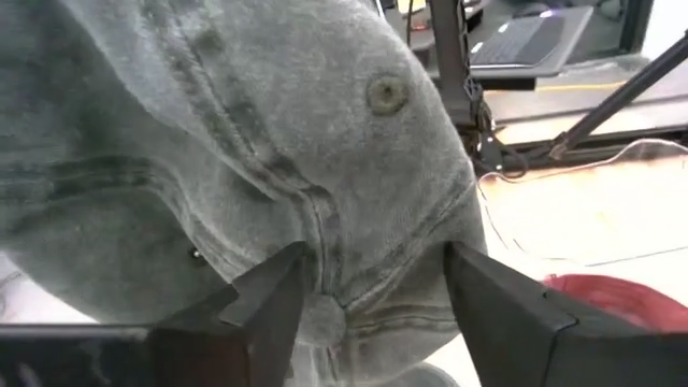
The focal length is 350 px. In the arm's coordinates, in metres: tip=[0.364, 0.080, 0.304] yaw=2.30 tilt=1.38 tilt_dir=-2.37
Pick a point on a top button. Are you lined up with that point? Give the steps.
Top button: at (388, 94)
Spot straight below the gripper: (379, 257)
Gap right in the picture ≈ 0.012 m
Gap up in the picture ≈ 0.008 m
Picture right, in the arm's axes = (cos(yaw), sin(yaw)) = (cos(2.30), sin(2.30)) = (-0.666, 0.746)
Picture up, in the arm's axes = (-sin(yaw), cos(yaw)) = (-0.746, -0.666)
Move = gap right × picture right + gap up × picture up = 0.012 × (-0.666, 0.746) + 0.008 × (-0.746, -0.666) = (-0.014, 0.004) m
New position = tip + move = (0.364, 0.080) + (-0.014, 0.004) = (0.350, 0.084) m
Length of the move = √((-0.014)² + 0.004²) = 0.015 m
Lined up (within 0.02 m)? 0.015 < 0.02, so yes
